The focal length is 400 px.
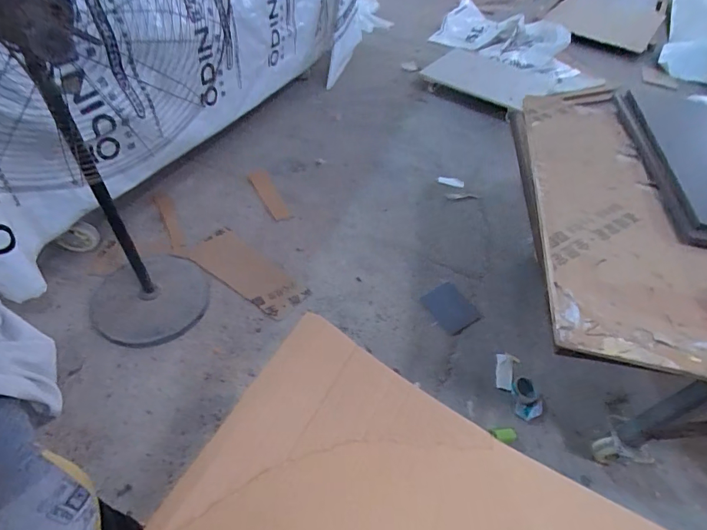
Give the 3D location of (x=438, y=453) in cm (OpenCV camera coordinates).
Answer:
(10.0, 22.3, 46.7)

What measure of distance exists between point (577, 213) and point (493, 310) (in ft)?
2.020

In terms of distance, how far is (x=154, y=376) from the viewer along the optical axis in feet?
4.050

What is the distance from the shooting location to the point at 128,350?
1266mm

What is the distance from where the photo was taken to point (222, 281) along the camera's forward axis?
1.468 metres

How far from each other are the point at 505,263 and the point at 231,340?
1.145m

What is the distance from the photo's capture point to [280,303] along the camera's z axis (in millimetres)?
1444

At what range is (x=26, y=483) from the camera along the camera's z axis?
0.280 m

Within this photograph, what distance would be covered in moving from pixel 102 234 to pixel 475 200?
1554mm

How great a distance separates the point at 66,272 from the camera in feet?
4.459

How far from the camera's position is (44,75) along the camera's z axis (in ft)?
2.513

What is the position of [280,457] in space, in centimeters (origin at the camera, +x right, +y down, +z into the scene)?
(-7.9, 20.9, 42.9)

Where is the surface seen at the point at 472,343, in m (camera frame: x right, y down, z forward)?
(0.426, 0.281, 1.410)

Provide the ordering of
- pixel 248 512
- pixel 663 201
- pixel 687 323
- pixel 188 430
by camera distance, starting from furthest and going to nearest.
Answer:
pixel 188 430 > pixel 663 201 > pixel 687 323 > pixel 248 512

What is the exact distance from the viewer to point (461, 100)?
7.324 feet

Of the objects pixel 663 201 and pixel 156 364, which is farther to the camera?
pixel 156 364

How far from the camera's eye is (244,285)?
57.92 inches

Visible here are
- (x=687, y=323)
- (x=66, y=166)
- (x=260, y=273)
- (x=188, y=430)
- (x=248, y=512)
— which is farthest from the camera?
(x=260, y=273)

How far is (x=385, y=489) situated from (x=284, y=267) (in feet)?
3.854

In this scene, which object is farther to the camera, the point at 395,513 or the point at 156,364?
the point at 156,364

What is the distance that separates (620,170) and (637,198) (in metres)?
0.103

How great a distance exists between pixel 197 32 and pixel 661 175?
4.554ft

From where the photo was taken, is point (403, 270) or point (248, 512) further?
point (403, 270)
